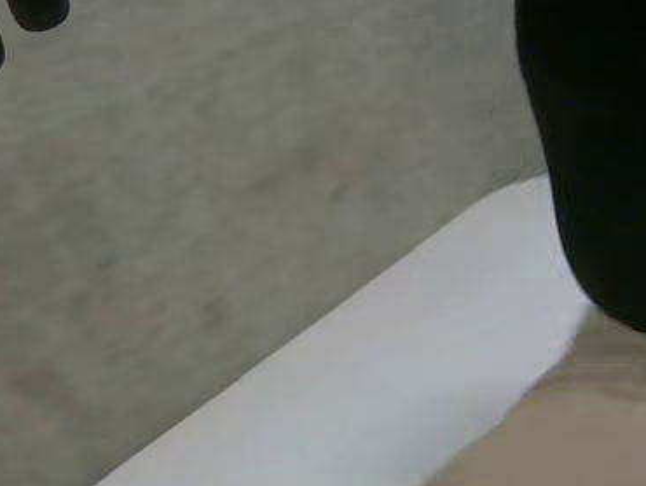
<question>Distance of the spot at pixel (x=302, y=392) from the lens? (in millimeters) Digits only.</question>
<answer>579</answer>
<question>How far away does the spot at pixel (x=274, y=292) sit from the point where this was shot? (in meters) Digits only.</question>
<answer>0.731</answer>
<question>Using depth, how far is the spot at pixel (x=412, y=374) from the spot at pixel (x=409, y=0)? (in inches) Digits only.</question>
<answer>21.6</answer>
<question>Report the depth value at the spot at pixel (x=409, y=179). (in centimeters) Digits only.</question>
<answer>85.3</answer>
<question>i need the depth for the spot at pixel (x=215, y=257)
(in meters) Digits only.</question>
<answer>0.694</answer>
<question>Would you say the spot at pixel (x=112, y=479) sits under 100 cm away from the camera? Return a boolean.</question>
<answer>True</answer>
